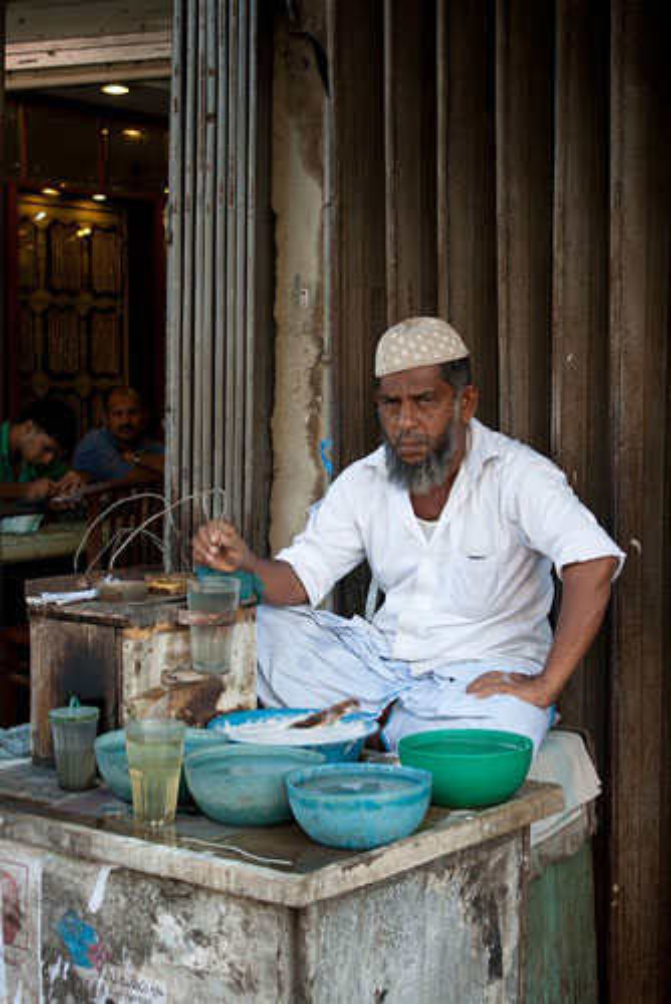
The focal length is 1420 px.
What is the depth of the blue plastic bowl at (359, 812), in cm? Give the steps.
Endpoints: (288, 801), (430, 801)
True size ≈ 23.9 cm
Size in pixels = 430 − 288 = 142 px
Depth = focal length × true size ÷ size in pixels = 1420 × 23.9 ÷ 142 = 239.0 cm
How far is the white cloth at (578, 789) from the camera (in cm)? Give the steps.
Endpoints: (552, 730), (556, 833)
True size ≈ 24.6 cm
Size in pixels = √((556 − 552)² + (833 − 730)²) = 103 px
Depth = focal length × true size ÷ size in pixels = 1420 × 24.6 ÷ 103 = 339.1 cm
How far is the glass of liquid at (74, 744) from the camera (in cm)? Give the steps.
Endpoints: (74, 697), (69, 792)
True size ≈ 18.8 cm
Size in pixels = √((74 − 69)² + (792 − 697)²) = 95 px
Depth = focal length × true size ÷ size in pixels = 1420 × 18.8 ÷ 95 = 281.0 cm
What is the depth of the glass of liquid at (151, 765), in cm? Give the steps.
Endpoints: (154, 719), (154, 825)
True size ≈ 18.9 cm
Size in pixels = 825 − 719 = 106 px
Depth = focal length × true size ÷ size in pixels = 1420 × 18.9 ÷ 106 = 253.2 cm
